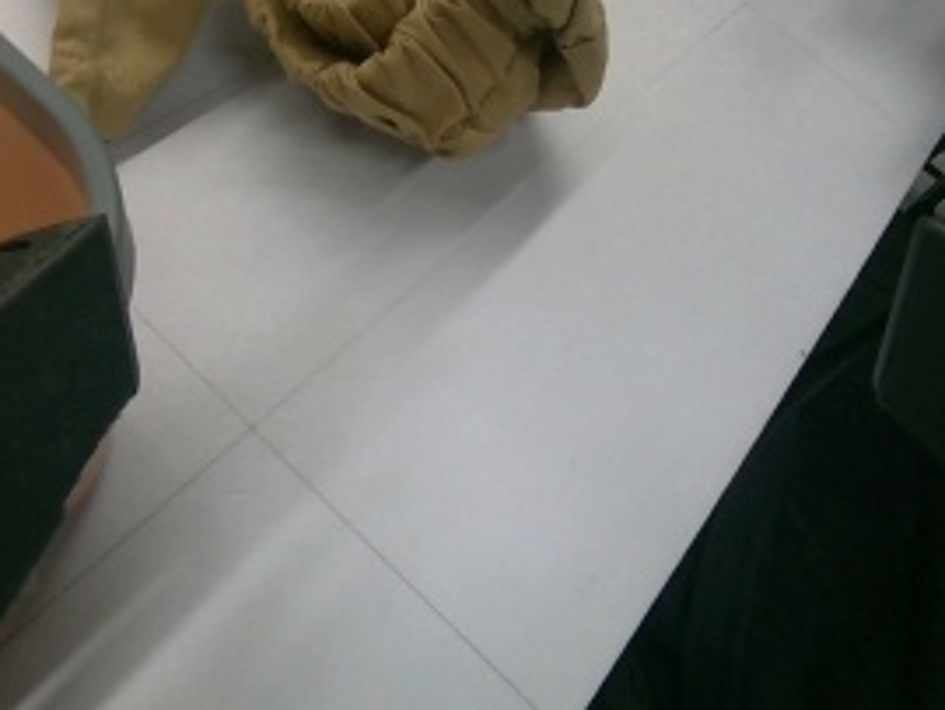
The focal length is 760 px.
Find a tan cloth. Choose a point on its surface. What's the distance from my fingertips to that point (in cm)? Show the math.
Where the fingertips would meet: pixel (492, 282), depth ≈ 10.8 cm
Tan cloth: pixel (425, 8), depth ≈ 19.0 cm
Ahead = object depth - fingertip depth = 19.0 - 10.8 = 8.2 cm
Right of the fingertips ≈ -1.3 cm
Down from the fingertips ≈ -7.2 cm
Total distance = √(ahead² + right² + down²) = √(8.2² + (-1.3)² + (-7.2)²) = 11.0 cm
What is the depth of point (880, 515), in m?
0.259
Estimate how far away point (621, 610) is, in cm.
19.9
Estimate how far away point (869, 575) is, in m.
0.250
